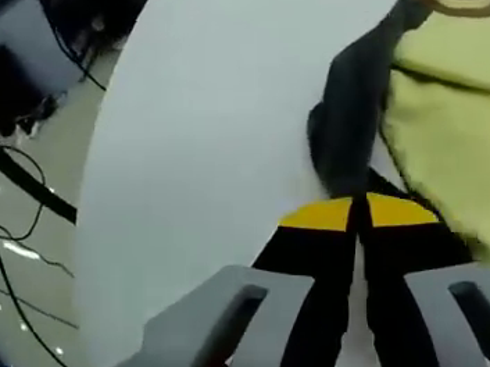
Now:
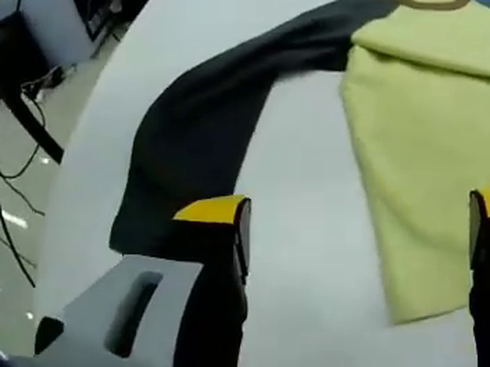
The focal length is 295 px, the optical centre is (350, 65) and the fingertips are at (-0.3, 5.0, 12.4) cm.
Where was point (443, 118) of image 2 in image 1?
out of view
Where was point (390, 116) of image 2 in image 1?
[442, 151]
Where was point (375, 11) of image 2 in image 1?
[407, 21]
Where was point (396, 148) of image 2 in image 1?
[455, 191]
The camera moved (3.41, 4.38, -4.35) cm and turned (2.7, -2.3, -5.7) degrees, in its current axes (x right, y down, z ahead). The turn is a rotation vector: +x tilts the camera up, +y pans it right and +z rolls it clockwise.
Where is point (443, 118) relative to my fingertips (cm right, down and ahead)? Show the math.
In image 1: out of view, so can't triangulate
Depth ≈ 24.0 cm
Right of the camera ≈ 7.9 cm
Down from the camera ≈ 4.5 cm
From the fingertips = (right, down, depth) − fingertips = (7.9, 4.5, 24.0) − (-0.3, 5.0, 12.4) = (8.2, -0.5, 11.6) cm
Between the fingers? no
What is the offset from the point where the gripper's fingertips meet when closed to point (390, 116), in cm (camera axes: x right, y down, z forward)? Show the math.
In image 1: (442, 151)
Lens distortion: too large to triangulate
Depth ≈ 24.2 cm
Right of the camera = (x − centre x) × depth / focal length = (390 − 350) × 24.2 / 295 = 3.3 cm
Down from the camera = (y − centre y) × depth / focal length = (116 − 65) × 24.2 / 295 = 4.2 cm
From the fingertips = (right, down, depth) − fingertips = (3.3, 4.2, 24.2) − (-0.3, 5.0, 12.4) = (3.6, -0.8, 11.8) cm
Between the fingers? no
